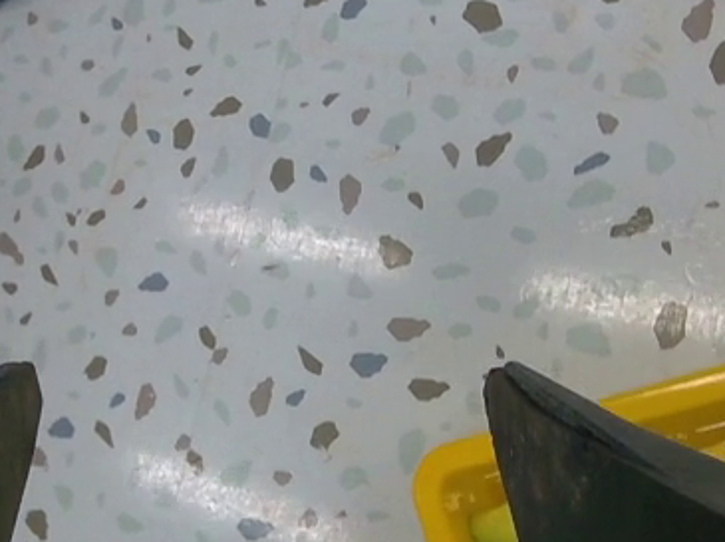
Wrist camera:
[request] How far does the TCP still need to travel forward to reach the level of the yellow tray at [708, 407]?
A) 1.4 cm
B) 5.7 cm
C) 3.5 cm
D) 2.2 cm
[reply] B
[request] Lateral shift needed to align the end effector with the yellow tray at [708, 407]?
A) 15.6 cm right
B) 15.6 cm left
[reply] A
